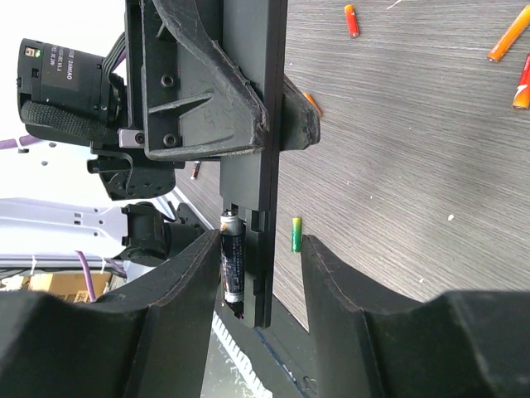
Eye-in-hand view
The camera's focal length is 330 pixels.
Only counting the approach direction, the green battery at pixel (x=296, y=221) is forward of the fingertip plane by 15.5 centimetres.
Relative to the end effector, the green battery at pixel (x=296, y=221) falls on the right.
